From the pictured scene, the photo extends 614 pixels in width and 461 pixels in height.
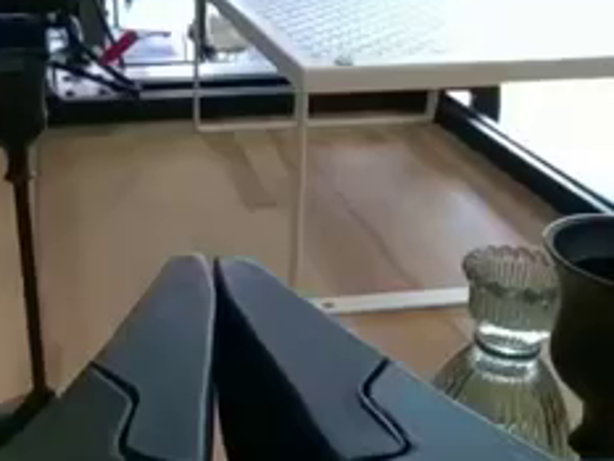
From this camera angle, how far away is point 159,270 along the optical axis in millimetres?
502

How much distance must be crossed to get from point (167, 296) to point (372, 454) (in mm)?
35

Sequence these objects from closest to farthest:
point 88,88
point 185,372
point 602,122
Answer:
point 185,372 < point 88,88 < point 602,122

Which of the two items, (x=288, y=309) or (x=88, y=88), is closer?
(x=288, y=309)

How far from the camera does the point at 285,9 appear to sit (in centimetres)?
53.5

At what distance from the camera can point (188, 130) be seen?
0.74 meters

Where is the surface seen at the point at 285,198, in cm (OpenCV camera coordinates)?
(-1.7, -2.3, 60.9)

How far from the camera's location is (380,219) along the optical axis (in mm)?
586

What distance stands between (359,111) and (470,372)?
1.600 ft

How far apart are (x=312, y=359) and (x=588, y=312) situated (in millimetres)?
110

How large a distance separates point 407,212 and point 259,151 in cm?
15.3

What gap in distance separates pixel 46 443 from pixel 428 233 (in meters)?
0.52

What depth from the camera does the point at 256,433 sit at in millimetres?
86

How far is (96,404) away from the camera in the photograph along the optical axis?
67 mm

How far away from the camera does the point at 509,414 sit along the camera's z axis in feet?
1.13

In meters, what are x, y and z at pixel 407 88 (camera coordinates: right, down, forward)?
(0.046, -0.069, 0.422)

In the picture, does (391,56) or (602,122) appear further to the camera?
(602,122)

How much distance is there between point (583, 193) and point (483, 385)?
296mm

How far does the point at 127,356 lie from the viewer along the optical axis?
7.6 centimetres

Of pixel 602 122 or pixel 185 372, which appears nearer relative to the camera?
pixel 185 372

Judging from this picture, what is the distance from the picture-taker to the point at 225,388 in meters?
0.09

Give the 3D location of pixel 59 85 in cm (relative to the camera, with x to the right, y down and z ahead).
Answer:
(-22.4, -13.1, 74.7)

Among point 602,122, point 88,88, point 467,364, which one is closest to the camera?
point 467,364
